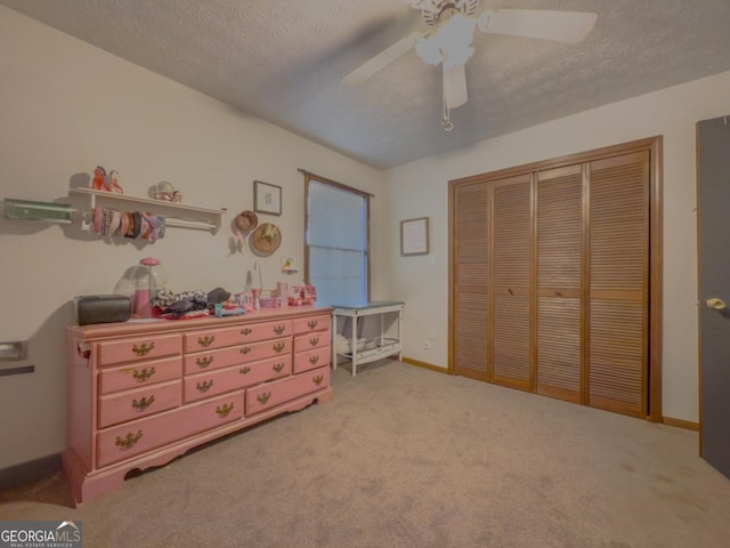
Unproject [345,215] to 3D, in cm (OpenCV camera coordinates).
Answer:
(-24, -72, 364)

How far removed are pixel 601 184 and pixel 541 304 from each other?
113 cm

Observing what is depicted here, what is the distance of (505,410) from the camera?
2461 mm

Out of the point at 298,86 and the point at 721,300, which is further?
the point at 298,86

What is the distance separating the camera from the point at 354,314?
3100 millimetres

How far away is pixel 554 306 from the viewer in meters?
2.73

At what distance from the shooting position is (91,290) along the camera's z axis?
1.85 meters

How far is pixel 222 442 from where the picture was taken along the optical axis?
1.97 metres

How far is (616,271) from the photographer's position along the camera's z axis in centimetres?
244

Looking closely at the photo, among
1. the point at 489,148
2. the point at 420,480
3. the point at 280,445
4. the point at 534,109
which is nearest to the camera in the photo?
the point at 420,480

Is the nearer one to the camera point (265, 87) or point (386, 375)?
point (265, 87)

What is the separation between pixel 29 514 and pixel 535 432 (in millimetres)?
2859

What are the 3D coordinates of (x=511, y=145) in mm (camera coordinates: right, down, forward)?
(1466, -1283, 2982)

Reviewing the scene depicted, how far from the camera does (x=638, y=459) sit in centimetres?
180

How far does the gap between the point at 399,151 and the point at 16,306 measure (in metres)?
3.34

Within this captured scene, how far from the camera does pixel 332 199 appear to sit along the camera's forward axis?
3482mm

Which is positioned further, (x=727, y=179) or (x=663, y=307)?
(x=663, y=307)

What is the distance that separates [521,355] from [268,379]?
234cm

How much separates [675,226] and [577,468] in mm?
1892

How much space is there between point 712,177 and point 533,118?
4.51 feet

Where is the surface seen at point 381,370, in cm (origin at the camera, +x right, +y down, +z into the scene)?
(19, 112, 348)

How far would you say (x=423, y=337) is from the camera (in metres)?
3.67

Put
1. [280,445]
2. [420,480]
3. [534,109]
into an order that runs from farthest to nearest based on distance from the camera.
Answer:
1. [534,109]
2. [280,445]
3. [420,480]
